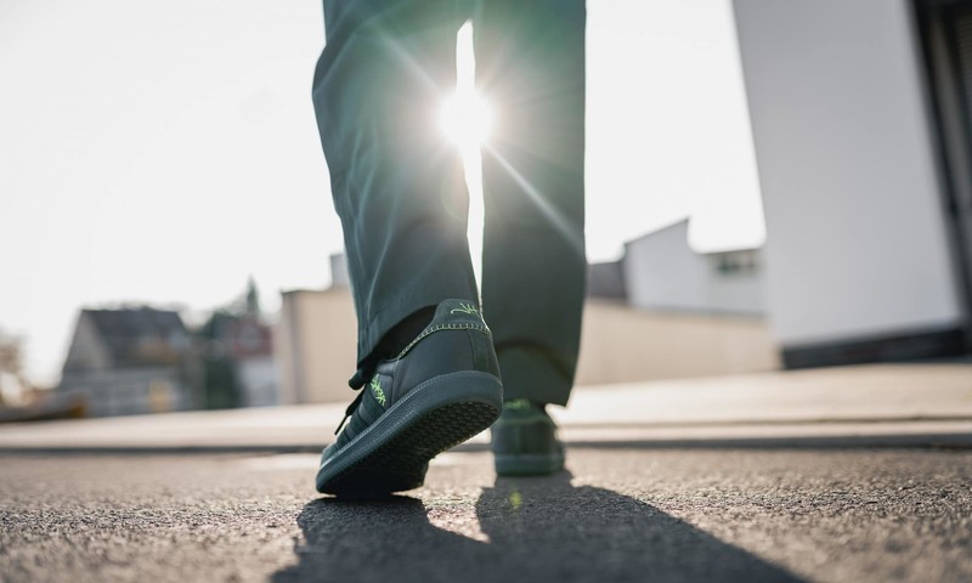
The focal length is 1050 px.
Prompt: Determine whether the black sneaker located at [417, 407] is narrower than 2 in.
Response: no

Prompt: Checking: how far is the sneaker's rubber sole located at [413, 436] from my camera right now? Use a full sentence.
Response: The camera is separated from the sneaker's rubber sole located at [413, 436] by 89.5 cm.

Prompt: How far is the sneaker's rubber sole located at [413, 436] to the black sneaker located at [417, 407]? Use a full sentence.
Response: The segment joining the sneaker's rubber sole located at [413, 436] and the black sneaker located at [417, 407] has a length of 3.6 cm.

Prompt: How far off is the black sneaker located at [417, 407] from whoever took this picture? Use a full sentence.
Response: The camera is separated from the black sneaker located at [417, 407] by 87.2 cm.

